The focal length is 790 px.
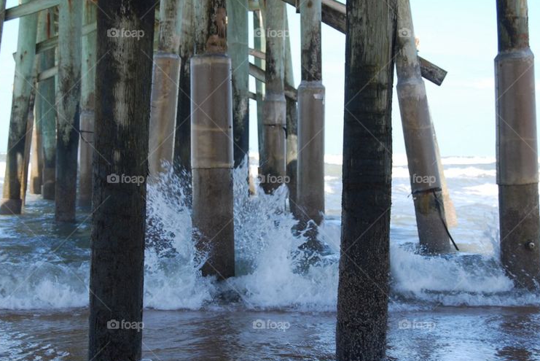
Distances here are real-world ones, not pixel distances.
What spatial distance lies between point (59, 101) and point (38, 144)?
10.6m

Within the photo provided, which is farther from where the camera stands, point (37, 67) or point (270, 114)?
point (37, 67)

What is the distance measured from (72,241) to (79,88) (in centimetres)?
264

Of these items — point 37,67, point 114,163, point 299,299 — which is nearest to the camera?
point 114,163

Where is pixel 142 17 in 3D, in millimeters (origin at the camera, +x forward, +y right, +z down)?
(4089, -661, -842)

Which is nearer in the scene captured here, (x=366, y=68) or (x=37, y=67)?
(x=366, y=68)

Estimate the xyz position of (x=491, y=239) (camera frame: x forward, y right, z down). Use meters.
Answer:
(8.81, 2.47, 0.66)

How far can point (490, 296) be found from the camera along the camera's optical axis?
791cm

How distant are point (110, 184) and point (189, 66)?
239 inches

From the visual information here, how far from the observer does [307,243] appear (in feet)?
38.0

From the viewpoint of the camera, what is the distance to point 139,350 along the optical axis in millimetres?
4385

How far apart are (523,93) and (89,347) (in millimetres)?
5259

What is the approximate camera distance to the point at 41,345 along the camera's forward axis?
18.0 feet

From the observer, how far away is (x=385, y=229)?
4.44 m

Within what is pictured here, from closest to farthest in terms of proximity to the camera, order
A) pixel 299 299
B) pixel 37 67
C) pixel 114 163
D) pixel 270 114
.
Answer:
pixel 114 163 < pixel 299 299 < pixel 270 114 < pixel 37 67

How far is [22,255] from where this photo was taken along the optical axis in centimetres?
1048

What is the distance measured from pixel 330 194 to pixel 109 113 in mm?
26257

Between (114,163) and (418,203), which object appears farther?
(418,203)

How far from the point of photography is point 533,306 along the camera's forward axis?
25.2ft

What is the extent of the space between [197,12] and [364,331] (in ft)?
14.4

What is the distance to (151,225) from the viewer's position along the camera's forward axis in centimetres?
929

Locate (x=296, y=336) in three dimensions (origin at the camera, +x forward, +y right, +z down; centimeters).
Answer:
(590, 20, 117)

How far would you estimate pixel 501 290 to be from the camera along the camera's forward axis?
7.97 m
